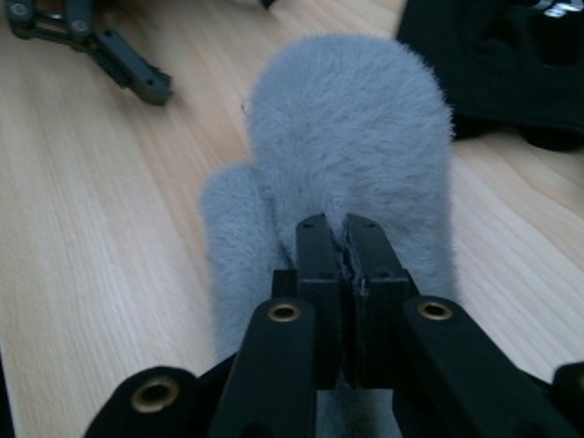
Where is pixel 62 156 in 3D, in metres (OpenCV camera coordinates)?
(-0.117, -0.032, 0.206)

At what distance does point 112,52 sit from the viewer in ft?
0.610

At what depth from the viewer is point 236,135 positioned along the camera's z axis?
201mm

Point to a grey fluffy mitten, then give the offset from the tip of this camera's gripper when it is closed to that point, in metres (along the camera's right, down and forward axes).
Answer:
[345,128], offset (0.008, -0.039, 0.030)

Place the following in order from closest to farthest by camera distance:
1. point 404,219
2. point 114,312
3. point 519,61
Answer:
point 404,219 < point 114,312 < point 519,61

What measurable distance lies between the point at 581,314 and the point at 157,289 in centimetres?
16.7

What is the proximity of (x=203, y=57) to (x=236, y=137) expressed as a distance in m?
0.066

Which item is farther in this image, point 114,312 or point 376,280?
point 114,312

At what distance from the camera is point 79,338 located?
160 millimetres

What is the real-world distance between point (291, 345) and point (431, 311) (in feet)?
0.089

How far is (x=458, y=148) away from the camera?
185 mm

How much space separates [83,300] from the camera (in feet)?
0.550

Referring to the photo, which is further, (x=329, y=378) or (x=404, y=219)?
(x=404, y=219)

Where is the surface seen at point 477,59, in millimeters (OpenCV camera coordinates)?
(91, -78, 191)

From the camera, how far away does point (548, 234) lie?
16.1cm

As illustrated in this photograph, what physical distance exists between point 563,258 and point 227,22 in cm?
22.1

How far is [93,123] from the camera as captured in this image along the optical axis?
0.705 ft

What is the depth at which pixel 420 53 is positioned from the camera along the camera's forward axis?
0.642 feet
